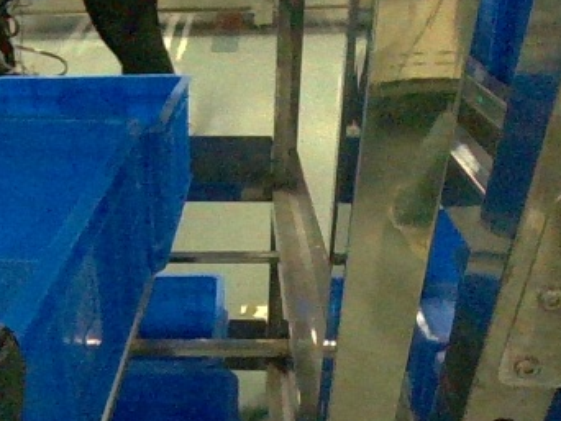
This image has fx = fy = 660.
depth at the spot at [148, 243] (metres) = 0.636
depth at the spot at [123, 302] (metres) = 0.536
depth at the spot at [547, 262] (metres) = 0.323
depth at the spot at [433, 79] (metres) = 0.273
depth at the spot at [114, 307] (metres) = 0.503
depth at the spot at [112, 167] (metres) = 0.499
